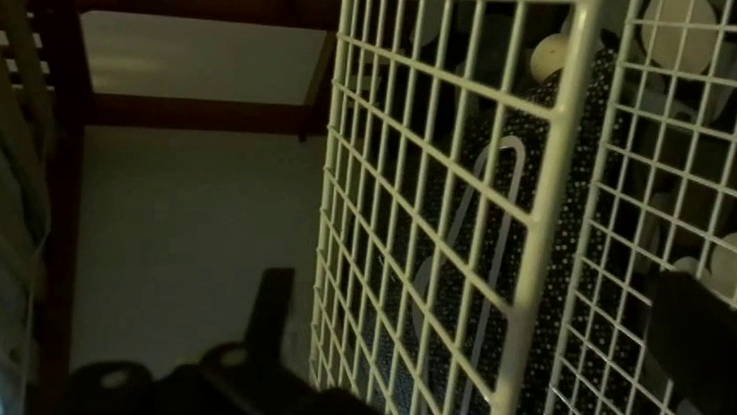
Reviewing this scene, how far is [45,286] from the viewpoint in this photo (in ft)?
4.416

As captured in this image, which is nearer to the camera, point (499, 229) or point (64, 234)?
point (499, 229)

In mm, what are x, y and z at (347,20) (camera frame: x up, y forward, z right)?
(111, 393, -13)

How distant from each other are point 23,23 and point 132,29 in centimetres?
31.5

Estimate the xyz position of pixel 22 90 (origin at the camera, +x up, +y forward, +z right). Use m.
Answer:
(0.218, 1.205, -0.643)

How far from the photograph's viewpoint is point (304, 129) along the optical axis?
1710mm

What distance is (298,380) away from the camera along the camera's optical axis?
0.105 metres

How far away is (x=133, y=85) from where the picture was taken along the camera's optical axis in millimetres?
1578

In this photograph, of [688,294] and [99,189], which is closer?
[688,294]

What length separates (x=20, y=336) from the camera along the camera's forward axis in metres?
1.133

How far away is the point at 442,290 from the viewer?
2.581 ft

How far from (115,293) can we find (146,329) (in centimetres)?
10.8

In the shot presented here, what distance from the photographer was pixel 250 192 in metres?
1.648

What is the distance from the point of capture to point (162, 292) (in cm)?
148.9

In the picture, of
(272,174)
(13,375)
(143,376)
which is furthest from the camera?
(272,174)

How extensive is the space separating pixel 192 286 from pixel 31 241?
397mm

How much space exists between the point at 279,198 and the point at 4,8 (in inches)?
30.89

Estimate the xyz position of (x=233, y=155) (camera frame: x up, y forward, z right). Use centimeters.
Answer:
(13.3, 166.9, -34.6)

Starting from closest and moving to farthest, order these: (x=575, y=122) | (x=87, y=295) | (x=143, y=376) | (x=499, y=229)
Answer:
(x=143, y=376), (x=575, y=122), (x=499, y=229), (x=87, y=295)

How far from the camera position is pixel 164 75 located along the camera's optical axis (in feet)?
5.132

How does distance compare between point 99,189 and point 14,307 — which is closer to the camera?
point 14,307

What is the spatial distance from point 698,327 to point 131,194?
1546 millimetres

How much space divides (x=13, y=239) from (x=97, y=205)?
45.2 centimetres
